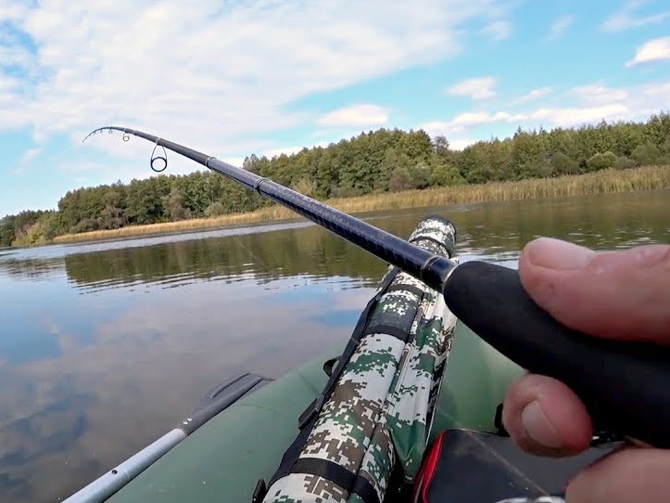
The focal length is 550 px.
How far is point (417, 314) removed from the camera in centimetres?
262

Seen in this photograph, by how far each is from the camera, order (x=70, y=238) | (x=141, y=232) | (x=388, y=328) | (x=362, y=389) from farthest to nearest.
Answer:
(x=70, y=238) → (x=141, y=232) → (x=388, y=328) → (x=362, y=389)

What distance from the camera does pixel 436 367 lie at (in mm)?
2433

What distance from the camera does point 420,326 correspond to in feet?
8.47

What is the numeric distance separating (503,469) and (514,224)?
15.0m

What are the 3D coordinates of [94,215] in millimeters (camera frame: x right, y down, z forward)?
(-28614, -4274, 61960)

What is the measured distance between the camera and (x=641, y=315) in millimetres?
576

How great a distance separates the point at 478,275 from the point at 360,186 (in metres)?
55.7

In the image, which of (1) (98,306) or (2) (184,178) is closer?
(1) (98,306)

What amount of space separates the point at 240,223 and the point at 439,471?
38319 millimetres

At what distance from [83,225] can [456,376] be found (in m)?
66.6

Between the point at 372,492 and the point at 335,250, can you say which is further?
the point at 335,250

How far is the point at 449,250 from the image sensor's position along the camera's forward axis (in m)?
3.62

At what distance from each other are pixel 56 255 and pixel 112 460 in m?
24.2

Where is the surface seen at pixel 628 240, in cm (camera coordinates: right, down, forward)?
(503, -17, 1039)

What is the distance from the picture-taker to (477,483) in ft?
5.72

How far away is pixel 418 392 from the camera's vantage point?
2119 millimetres

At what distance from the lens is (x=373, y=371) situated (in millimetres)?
2121

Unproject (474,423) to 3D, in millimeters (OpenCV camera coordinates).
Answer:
(550, 693, 2280)

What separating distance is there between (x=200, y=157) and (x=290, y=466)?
1.11 metres

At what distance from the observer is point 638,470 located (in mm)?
525

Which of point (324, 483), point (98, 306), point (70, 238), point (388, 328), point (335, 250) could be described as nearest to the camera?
point (324, 483)
